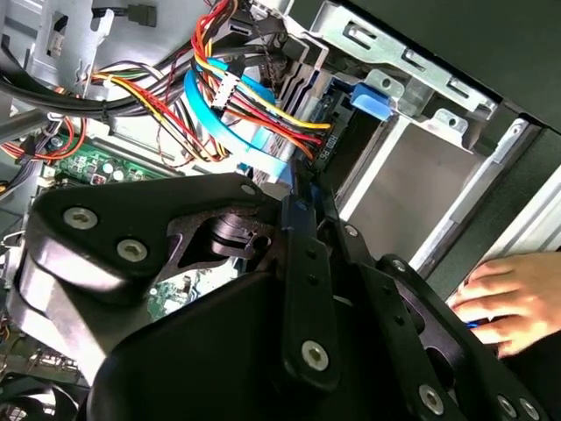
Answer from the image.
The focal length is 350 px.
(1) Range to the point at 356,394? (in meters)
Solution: Close to 0.069 m.
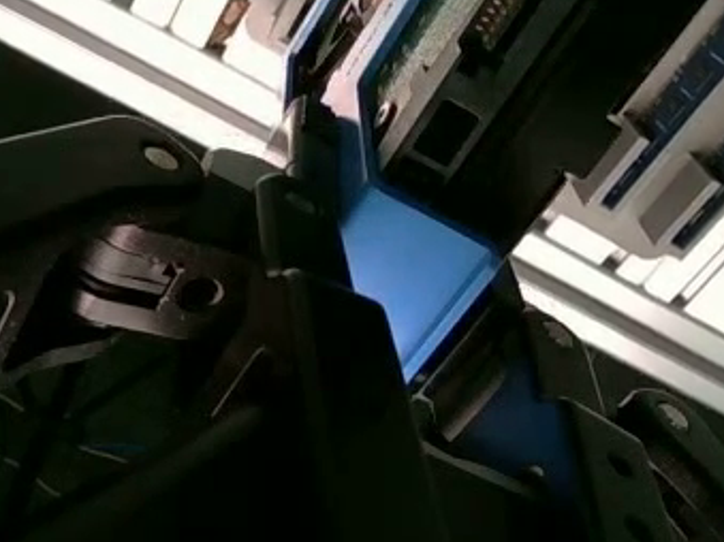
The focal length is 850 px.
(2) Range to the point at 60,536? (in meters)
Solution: Close to 0.064 m.
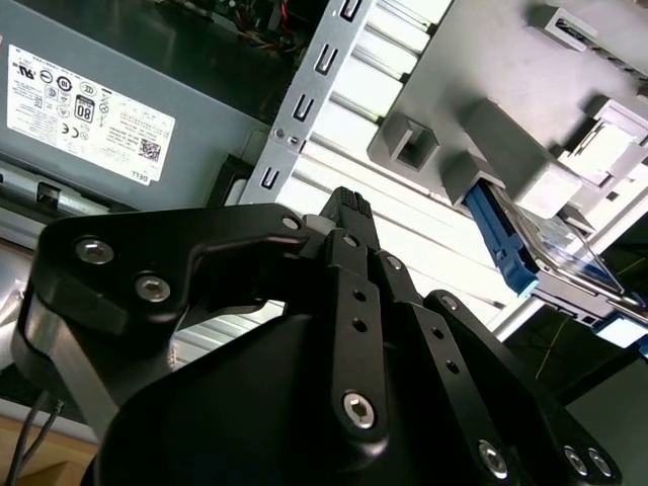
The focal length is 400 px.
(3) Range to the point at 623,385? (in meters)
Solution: Close to 1.619 m.
